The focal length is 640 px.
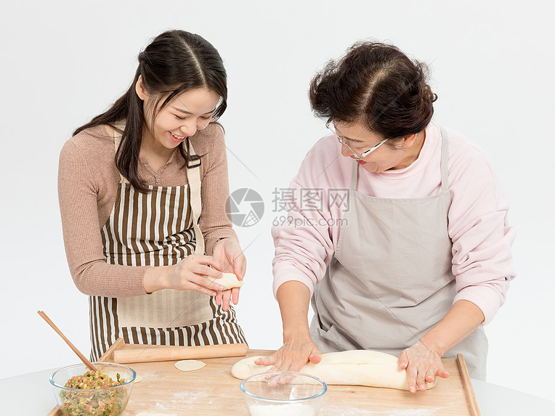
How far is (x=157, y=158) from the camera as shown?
2047 millimetres

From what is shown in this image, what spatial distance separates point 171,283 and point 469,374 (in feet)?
2.96

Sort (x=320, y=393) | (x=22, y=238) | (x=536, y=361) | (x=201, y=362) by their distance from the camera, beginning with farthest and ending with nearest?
(x=22, y=238)
(x=536, y=361)
(x=201, y=362)
(x=320, y=393)

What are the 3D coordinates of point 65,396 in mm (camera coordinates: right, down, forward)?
(-447, 396, 1359)

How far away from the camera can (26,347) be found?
3.52 metres

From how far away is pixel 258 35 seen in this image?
12.6 feet

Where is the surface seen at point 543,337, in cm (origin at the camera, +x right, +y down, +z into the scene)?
(150, 73, 360)

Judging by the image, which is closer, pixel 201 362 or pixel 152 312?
pixel 201 362

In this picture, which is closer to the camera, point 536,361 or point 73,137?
point 73,137

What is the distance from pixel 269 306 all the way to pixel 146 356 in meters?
2.26

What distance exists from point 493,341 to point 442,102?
147 centimetres

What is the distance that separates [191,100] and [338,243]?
61cm

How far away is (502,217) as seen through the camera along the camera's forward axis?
71.3 inches

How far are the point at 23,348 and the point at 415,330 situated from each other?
2432mm

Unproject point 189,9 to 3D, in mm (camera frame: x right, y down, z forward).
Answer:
(-529, -1194, 3864)

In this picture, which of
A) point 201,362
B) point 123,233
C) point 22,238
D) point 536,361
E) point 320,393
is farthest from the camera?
point 22,238

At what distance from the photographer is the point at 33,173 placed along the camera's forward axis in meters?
4.49

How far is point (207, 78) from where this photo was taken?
1.79 meters

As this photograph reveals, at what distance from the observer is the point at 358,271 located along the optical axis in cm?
193

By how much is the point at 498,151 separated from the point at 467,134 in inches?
9.9

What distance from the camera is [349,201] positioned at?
76.2 inches

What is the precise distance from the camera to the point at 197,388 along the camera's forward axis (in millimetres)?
1548

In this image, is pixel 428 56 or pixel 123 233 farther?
pixel 428 56
